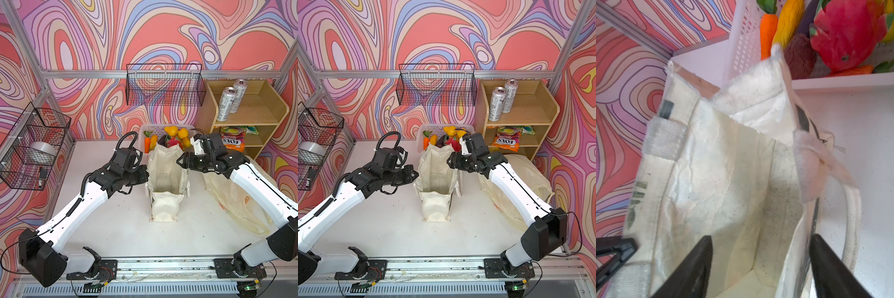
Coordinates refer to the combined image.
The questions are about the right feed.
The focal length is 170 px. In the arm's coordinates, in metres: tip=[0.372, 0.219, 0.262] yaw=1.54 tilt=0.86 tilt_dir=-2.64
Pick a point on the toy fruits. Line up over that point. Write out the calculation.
Toy fruits: at (847, 34)
Going straight down, the gripper lands at: (828, 208)
Error right in the image ≈ 0.063 m
Error up in the image ≈ 0.223 m
Image right, in the arm's axes = (cos(yaw), sin(yaw)) = (cos(1.54), sin(1.54)) = (0.031, 1.000)
Image up, in the arm's axes = (-sin(yaw), cos(yaw)) = (-1.000, 0.031)
Move = error right × image right + error up × image up = 0.063 × (0.031, 1.000) + 0.223 × (-1.000, 0.031) = (-0.221, 0.070) m
Target = tip + move = (0.372, 0.219) + (-0.221, 0.070) = (0.151, 0.289) m
Length of the move = √((-0.221)² + 0.070²) = 0.232 m
Lined up before moving (within 0.02 m)? 0.232 ≥ 0.02, so no
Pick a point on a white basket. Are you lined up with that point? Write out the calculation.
White basket: at (881, 78)
Going straight down, the gripper lands at: (828, 208)
Error right in the image ≈ 0.090 m
Error up in the image ≈ 0.150 m
Image right, in the arm's axes = (cos(yaw), sin(yaw)) = (cos(1.54), sin(1.54)) = (0.031, 1.000)
Image up, in the arm's axes = (-sin(yaw), cos(yaw)) = (-1.000, 0.031)
Move = error right × image right + error up × image up = 0.090 × (0.031, 1.000) + 0.150 × (-1.000, 0.031) = (-0.147, 0.095) m
Target = tip + move = (0.372, 0.219) + (-0.147, 0.095) = (0.225, 0.314) m
Length of the move = √((-0.147)² + 0.095²) = 0.175 m
Lined up (within 0.02 m)? 0.175 ≥ 0.02, so no
